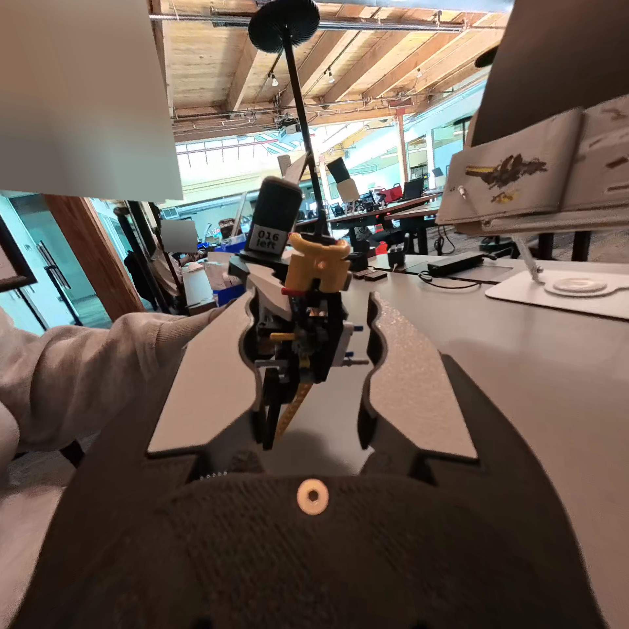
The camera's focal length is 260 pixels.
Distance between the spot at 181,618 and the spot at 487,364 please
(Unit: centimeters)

roughly 37.4 centimeters

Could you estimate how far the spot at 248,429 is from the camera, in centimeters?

7.1 centimeters from the camera.

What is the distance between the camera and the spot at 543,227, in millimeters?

It's roughly 374 millimeters from the lens.

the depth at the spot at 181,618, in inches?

It's about 1.5 inches away.

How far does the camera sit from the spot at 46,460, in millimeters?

I'd estimate 515 millimeters.

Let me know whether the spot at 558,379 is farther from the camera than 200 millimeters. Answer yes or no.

Yes.

